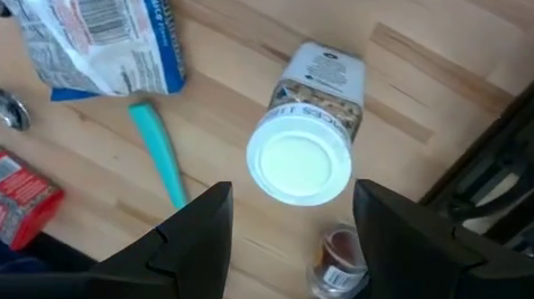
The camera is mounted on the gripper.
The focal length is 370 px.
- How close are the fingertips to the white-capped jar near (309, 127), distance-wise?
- 1.6 inches
